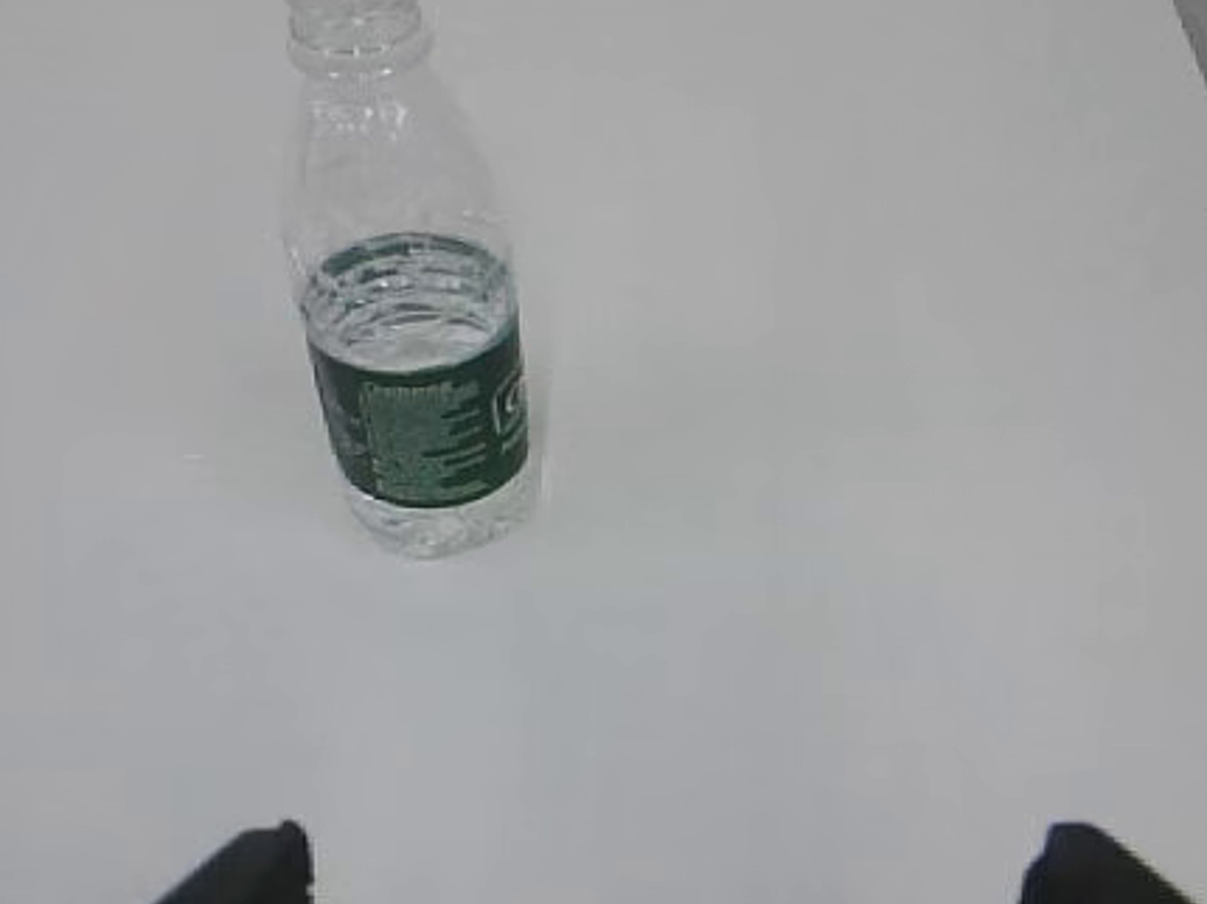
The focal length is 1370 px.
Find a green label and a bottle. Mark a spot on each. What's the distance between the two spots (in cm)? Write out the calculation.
Green label: pixel (436, 436), depth ≈ 38.0 cm
Bottle: pixel (394, 234), depth ≈ 34.7 cm
Difference in the image plane ≈ 4.8 cm
Depth difference = 38.0 - 34.7 = 3.3 cm
Total distance = √(difference in the image plane² + depth difference²) = √(4.8² + 3.3²) = 5.8 cm
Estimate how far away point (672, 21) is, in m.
0.613
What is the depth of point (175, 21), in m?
0.597
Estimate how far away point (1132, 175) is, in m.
0.554
